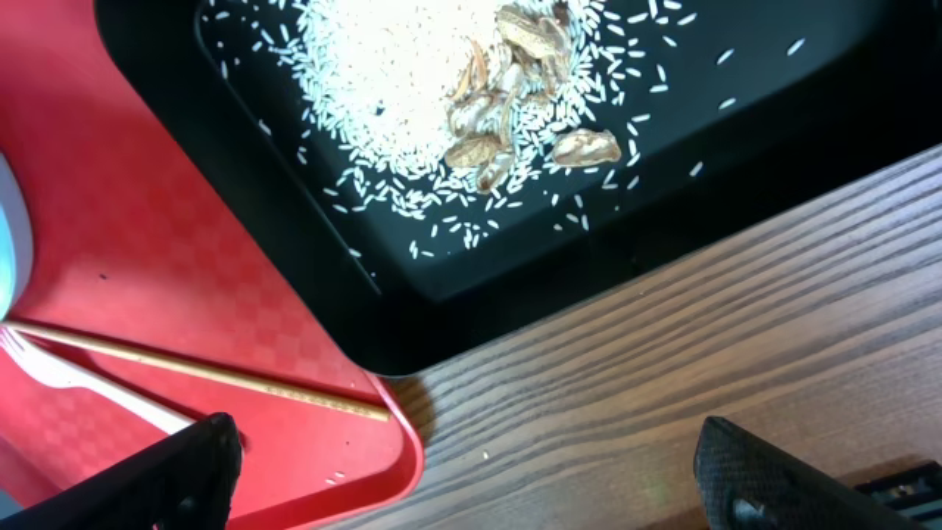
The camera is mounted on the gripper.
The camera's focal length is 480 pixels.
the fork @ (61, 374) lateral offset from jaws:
left 0.25 m
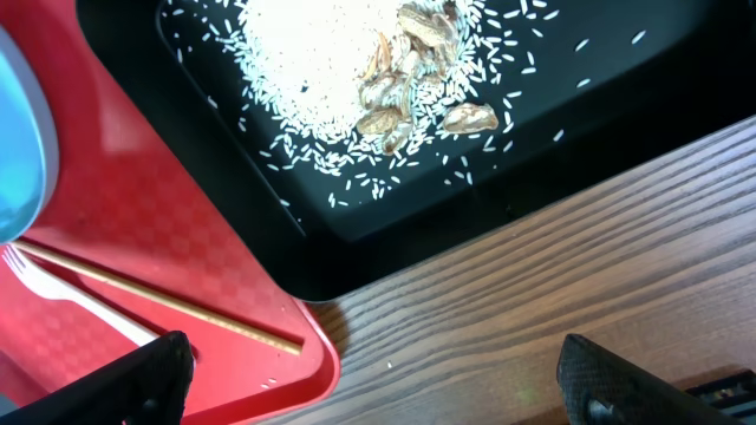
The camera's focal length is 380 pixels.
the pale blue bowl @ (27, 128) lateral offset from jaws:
left 0.21 m
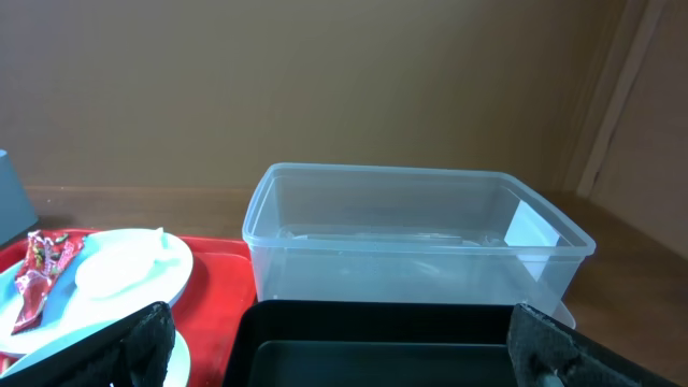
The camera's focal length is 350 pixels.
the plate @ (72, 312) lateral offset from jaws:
left 0.26 m
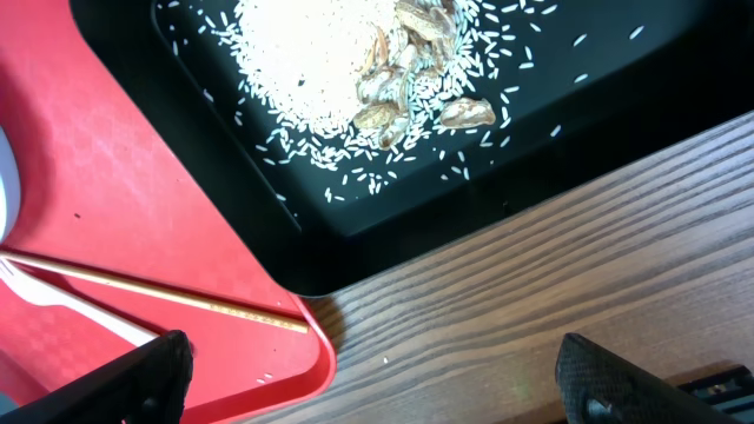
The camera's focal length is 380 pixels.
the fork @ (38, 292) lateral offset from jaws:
left 0.25 m
